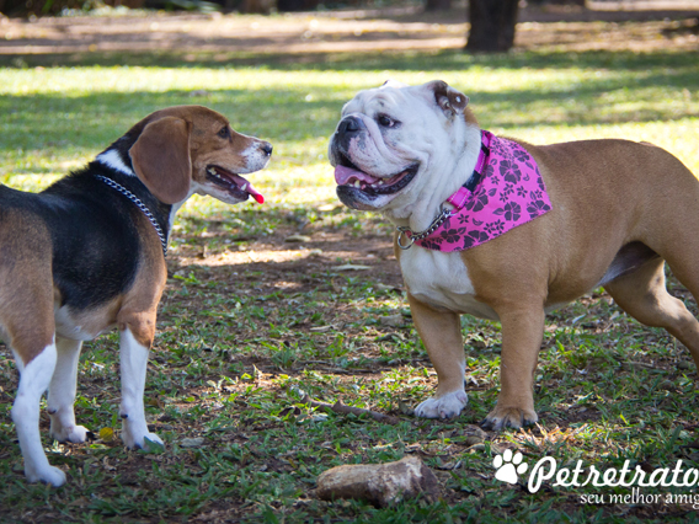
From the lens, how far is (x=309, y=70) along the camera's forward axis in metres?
19.1

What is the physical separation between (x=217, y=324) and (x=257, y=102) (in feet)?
30.7

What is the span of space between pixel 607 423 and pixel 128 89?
13202 millimetres

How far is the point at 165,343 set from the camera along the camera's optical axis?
4.99 m

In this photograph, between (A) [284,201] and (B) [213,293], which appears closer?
(B) [213,293]

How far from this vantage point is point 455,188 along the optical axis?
155 inches

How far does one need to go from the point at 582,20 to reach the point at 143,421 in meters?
28.9

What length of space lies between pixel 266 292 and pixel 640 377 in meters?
2.63

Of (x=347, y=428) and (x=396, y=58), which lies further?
(x=396, y=58)

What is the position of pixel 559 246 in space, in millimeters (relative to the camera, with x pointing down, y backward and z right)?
(-73, -4021, 1000)

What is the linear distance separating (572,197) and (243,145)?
167cm

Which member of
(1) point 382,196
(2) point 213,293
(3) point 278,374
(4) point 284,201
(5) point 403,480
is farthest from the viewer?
(4) point 284,201

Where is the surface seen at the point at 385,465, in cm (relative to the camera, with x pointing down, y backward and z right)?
(79, -328, 14)

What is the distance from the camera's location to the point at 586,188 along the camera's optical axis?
4.18 m

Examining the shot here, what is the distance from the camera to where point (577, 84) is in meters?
16.2

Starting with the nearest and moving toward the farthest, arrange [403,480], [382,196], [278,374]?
[403,480] < [382,196] < [278,374]

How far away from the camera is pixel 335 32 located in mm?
28199

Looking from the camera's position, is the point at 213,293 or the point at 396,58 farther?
the point at 396,58

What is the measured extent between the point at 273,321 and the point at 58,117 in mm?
8306

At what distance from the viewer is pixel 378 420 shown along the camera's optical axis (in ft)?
13.4

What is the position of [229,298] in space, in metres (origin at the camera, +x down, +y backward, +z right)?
(0.25, -5.85, -0.84)

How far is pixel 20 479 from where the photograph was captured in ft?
11.0

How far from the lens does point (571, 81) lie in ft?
54.3
